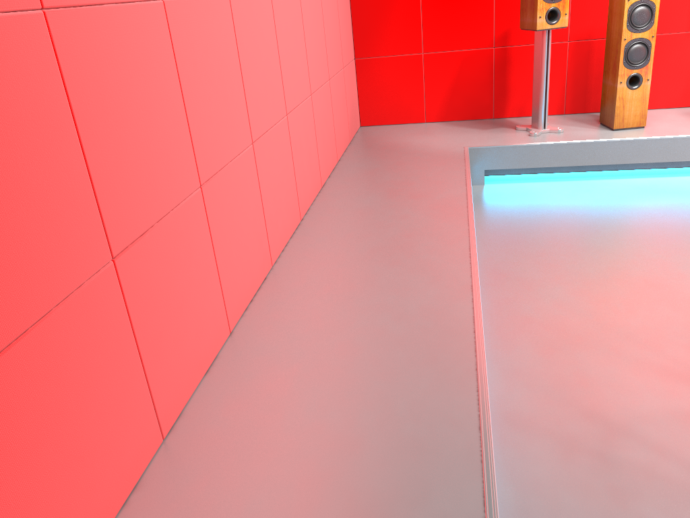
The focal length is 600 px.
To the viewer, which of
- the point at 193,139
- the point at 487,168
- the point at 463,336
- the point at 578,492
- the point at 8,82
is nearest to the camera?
the point at 8,82

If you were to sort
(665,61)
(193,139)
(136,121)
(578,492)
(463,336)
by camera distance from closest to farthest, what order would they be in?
(136,121) → (578,492) → (193,139) → (463,336) → (665,61)

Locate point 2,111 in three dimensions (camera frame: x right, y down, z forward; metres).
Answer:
(-0.56, -0.24, 0.98)

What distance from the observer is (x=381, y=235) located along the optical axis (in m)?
2.58

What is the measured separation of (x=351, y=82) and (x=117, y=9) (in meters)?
3.06

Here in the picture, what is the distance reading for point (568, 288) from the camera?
2.52 m

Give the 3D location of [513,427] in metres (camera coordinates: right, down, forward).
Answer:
(0.50, 0.50, 1.78)

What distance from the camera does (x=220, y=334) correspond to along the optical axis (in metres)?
1.85

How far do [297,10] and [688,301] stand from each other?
2121 mm

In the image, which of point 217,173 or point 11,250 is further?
point 217,173

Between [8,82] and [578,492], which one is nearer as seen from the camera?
[8,82]

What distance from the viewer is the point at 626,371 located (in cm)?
197

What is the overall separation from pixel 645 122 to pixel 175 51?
3.22 meters

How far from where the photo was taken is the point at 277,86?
2.49m

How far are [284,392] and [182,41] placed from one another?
3.28 ft

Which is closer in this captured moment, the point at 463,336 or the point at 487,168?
the point at 463,336

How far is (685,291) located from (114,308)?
2.17m

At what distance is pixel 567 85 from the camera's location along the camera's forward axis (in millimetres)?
4246

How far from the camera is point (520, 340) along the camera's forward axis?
86.3 inches

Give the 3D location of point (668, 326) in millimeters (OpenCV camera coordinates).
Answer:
(1184, 248, 2185)

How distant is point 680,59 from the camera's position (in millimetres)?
4061

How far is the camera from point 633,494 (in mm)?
1516

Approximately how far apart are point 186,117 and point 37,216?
0.68 meters
